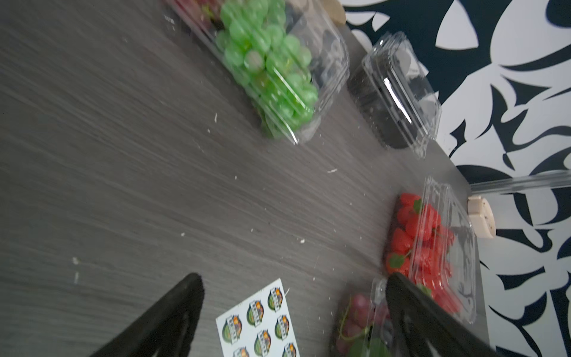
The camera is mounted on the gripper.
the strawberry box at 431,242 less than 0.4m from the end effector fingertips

Yes.

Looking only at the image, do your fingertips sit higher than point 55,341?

Yes.

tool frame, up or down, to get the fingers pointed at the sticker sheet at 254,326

Move down.

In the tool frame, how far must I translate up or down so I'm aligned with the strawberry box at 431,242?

Shift 16.0cm down.

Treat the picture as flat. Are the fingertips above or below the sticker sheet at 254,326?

The fingertips appear above the sticker sheet at 254,326 in the picture.

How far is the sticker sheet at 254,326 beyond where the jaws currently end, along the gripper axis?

5.0cm ahead.

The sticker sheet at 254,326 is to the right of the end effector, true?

No.

